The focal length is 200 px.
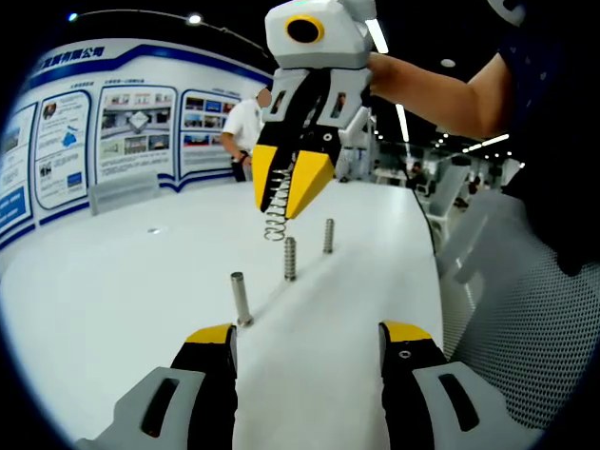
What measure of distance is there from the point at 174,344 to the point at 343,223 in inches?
17.48

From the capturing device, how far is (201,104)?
6.228ft

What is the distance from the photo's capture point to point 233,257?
0.312 metres

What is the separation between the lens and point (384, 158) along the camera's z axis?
4.142m

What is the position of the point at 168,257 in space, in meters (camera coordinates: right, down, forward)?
(-0.228, 0.054, 0.294)

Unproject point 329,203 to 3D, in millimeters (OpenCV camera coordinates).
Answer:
(107, -80, 729)

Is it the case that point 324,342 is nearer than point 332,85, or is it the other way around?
point 332,85

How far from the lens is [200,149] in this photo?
2.100 meters

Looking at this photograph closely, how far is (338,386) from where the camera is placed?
11.5cm

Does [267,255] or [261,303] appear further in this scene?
[267,255]

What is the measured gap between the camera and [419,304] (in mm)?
201

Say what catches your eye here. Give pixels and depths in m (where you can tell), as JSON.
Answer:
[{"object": "spring", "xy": [276, 222]}, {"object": "bare pin", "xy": [241, 298], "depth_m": 0.164}]

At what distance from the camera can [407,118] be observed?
4.024 meters

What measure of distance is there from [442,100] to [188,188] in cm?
247.0

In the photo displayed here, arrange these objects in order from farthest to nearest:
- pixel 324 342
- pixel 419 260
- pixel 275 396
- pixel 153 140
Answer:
pixel 153 140 → pixel 419 260 → pixel 324 342 → pixel 275 396

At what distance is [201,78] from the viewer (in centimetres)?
175.2

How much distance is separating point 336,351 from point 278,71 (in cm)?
25.3

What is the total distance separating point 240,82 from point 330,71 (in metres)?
2.998
